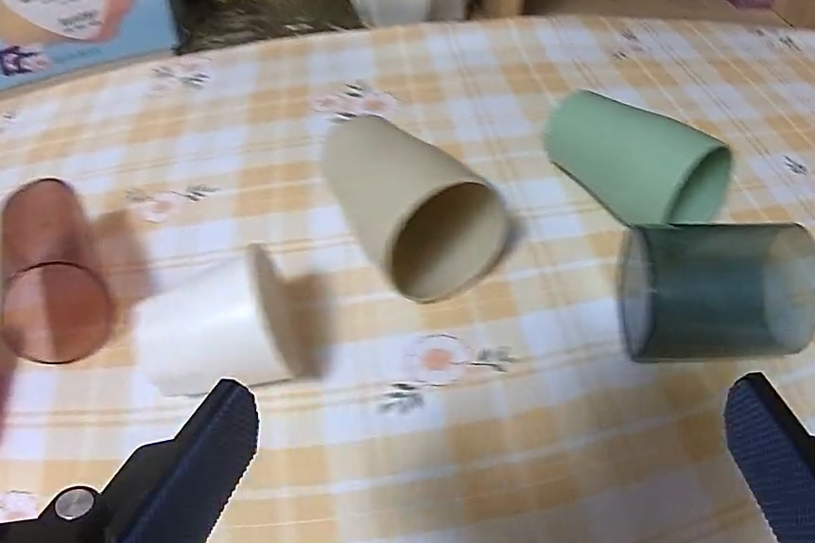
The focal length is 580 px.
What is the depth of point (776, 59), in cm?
54.7
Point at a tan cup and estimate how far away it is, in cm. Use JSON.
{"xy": [442, 222], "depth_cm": 32.3}
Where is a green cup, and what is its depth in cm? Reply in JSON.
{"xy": [657, 171], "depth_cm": 30.0}
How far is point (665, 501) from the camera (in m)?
0.225
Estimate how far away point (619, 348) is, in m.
0.285
